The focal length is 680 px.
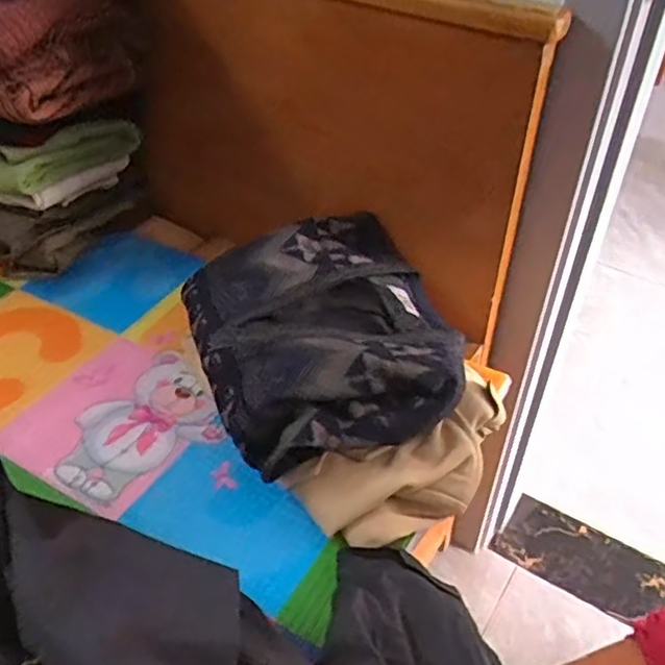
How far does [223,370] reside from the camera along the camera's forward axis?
673mm

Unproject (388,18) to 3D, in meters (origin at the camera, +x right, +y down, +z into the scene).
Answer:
(0.056, -0.316, 0.682)

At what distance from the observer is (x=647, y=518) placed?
5.221ft

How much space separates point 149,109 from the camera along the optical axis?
41.13 inches

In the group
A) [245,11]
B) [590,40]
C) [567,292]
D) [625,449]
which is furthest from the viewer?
[625,449]

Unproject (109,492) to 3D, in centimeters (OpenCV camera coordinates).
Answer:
(-22.5, 16.2, 68.7)

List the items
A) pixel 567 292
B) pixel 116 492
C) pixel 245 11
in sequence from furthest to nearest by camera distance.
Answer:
pixel 567 292
pixel 245 11
pixel 116 492

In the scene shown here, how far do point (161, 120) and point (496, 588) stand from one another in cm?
94.6

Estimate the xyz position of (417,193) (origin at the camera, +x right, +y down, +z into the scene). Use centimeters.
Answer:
(10.9, -17.8, 86.9)

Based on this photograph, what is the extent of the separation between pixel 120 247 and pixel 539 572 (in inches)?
34.89

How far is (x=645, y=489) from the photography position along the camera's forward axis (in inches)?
62.68

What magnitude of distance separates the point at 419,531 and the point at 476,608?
0.59 m

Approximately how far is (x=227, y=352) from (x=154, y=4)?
0.49 metres

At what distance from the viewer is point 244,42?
85.3 cm

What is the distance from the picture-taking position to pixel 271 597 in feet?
2.00

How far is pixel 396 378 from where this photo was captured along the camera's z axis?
0.63m

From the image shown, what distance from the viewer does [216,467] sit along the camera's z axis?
70.2 cm

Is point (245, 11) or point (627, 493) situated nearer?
point (245, 11)

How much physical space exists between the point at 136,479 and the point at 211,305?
0.20m

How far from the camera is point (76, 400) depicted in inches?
31.21

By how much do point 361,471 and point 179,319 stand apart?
1.170 feet

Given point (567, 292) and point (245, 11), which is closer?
point (245, 11)

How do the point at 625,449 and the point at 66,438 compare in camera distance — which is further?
the point at 625,449
